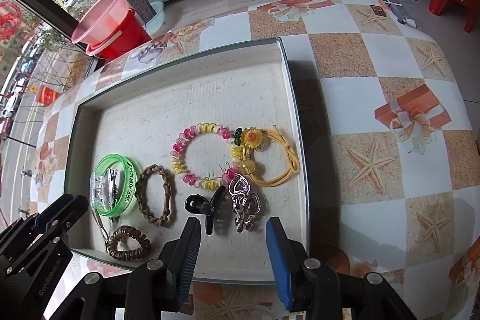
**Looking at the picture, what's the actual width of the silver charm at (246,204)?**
0.9in

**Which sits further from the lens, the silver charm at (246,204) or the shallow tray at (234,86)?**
It's the shallow tray.

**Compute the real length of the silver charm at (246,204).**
1.8in.

